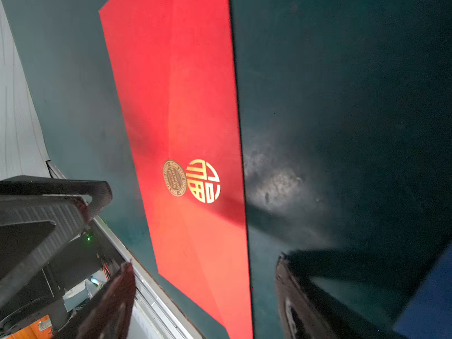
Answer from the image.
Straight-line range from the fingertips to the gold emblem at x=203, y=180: 0.047 metres.
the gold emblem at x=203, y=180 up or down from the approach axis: Up.
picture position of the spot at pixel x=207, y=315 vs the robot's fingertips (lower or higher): Lower.
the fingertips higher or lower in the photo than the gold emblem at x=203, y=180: Lower.
